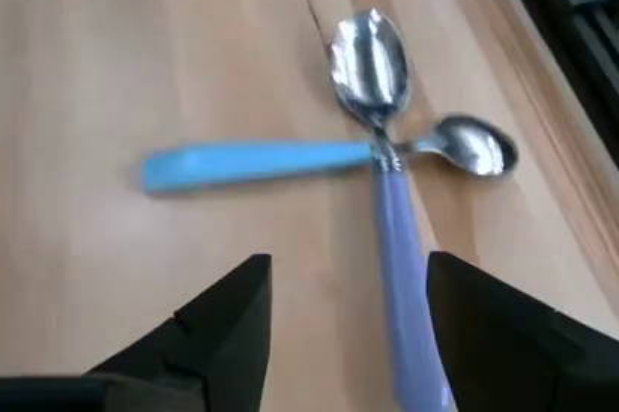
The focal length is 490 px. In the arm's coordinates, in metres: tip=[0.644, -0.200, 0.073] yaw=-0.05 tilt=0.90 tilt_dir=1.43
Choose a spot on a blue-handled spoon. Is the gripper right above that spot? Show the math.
Blue-handled spoon: at (253, 164)
Spot straight below the gripper: (316, 340)
Gap right in the image: about -0.025 m
Gap up in the image: about 0.060 m
Image right, in the arm's axes = (cos(yaw), sin(yaw)) = (cos(-0.05), sin(-0.05)) = (0.999, -0.050)
Image up, in the arm's axes = (-sin(yaw), cos(yaw)) = (0.050, 0.999)
Move = gap right * image right + gap up * image up = -0.025 * (0.999, -0.050) + 0.060 * (0.050, 0.999) = (-0.022, 0.061) m
New position = tip + move = (0.644, -0.200) + (-0.022, 0.061) = (0.622, -0.139) m
Distance to move = sqrt((-0.022)^2 + 0.061^2) = 0.065 m
Lined up (within 0.02 m)? 0.065 >= 0.02, so no
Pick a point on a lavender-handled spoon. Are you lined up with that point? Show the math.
Lavender-handled spoon: at (401, 280)
Spot straight below the gripper: (316, 340)
Gap right in the image: about 0.029 m
Gap up in the image: about 0.019 m
Image right, in the arm's axes = (cos(yaw), sin(yaw)) = (cos(-0.05), sin(-0.05)) = (0.999, -0.050)
Image up, in the arm's axes = (-sin(yaw), cos(yaw)) = (0.050, 0.999)
Move = gap right * image right + gap up * image up = 0.029 * (0.999, -0.050) + 0.019 * (0.050, 0.999) = (0.030, 0.018) m
New position = tip + move = (0.644, -0.200) + (0.030, 0.018) = (0.674, -0.182) m
Distance to move = sqrt(0.030^2 + 0.018^2) = 0.035 m
Lined up (within 0.02 m)? 0.035 >= 0.02, so no
